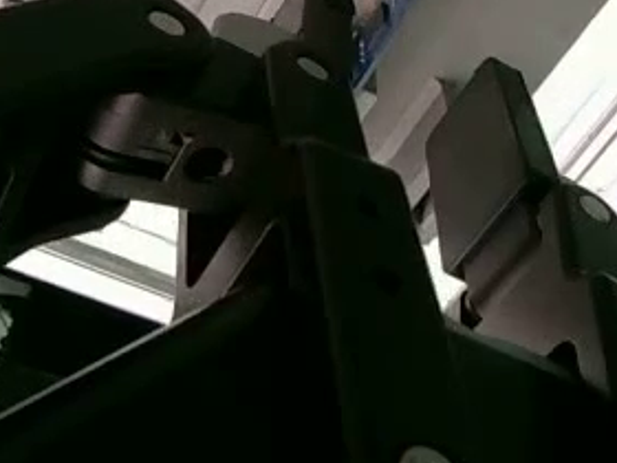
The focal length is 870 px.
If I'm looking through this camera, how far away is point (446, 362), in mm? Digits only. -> 78
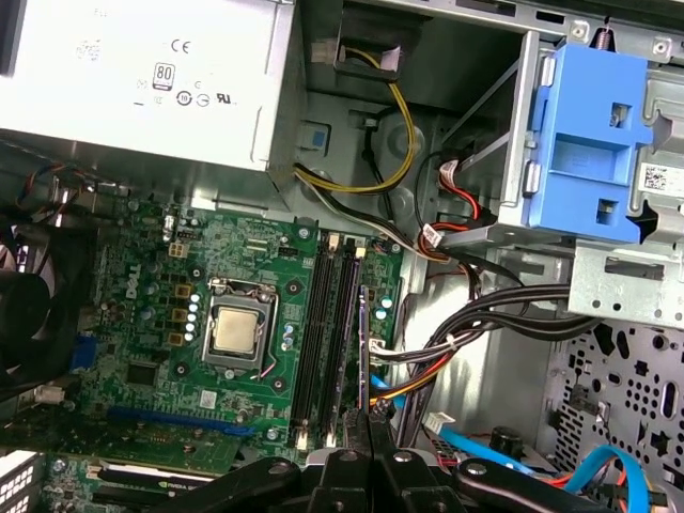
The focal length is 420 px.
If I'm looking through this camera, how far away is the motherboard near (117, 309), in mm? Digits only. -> 319
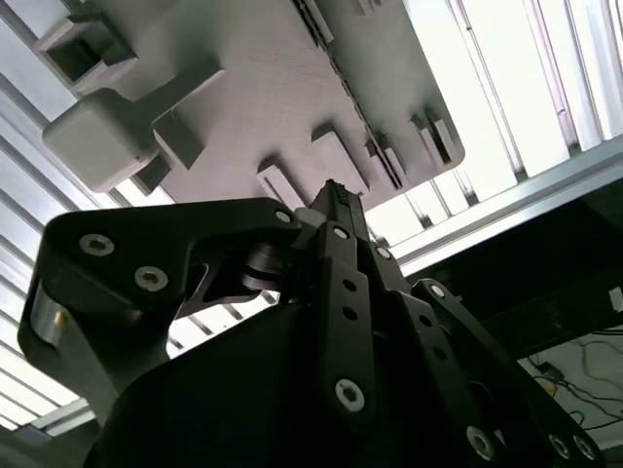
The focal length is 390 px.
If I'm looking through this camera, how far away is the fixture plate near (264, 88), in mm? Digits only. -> 255
